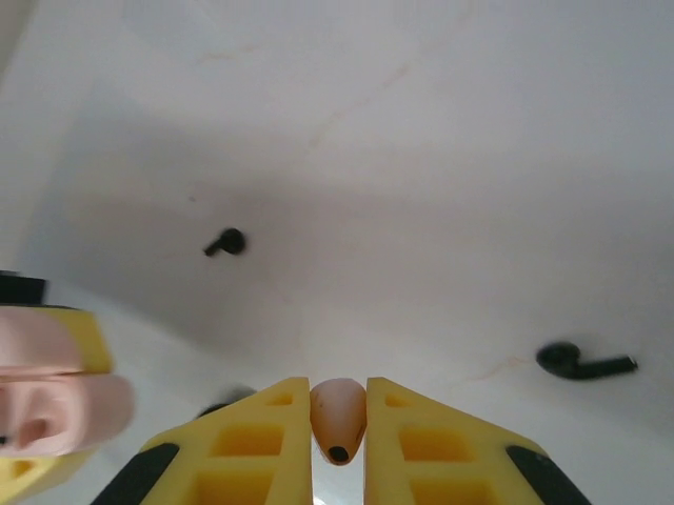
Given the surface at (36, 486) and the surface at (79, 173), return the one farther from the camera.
The surface at (79, 173)
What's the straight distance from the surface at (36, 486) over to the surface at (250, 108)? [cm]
24.1 centimeters
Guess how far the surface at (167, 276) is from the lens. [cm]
28.6 centimeters
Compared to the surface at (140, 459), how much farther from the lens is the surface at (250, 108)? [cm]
23.1 centimeters
